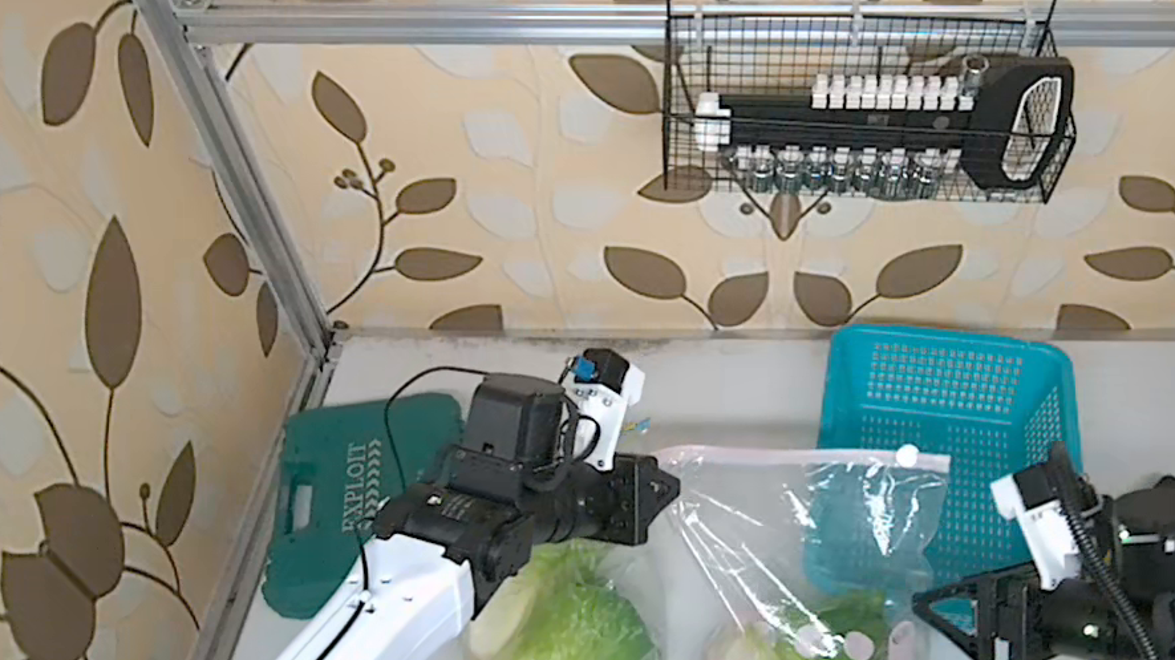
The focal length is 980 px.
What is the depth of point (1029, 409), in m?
1.100
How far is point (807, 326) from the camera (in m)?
1.256
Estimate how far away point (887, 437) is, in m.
1.128
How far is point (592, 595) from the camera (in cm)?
86.4
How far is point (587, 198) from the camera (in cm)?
111.0
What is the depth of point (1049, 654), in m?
0.725
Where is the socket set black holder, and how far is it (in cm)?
(1005, 120), 84.9 cm
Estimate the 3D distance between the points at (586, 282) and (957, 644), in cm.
68.3
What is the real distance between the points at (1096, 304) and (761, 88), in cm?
53.9
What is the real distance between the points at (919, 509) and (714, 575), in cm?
18.4
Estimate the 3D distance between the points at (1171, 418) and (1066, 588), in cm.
53.3
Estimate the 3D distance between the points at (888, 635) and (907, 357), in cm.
41.5
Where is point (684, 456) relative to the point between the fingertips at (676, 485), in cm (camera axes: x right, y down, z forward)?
0.7, -2.5, 0.1
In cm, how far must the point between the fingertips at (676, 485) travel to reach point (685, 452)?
2.9
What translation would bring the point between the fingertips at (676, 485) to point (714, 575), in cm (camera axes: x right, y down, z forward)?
3.3, 7.5, -0.7
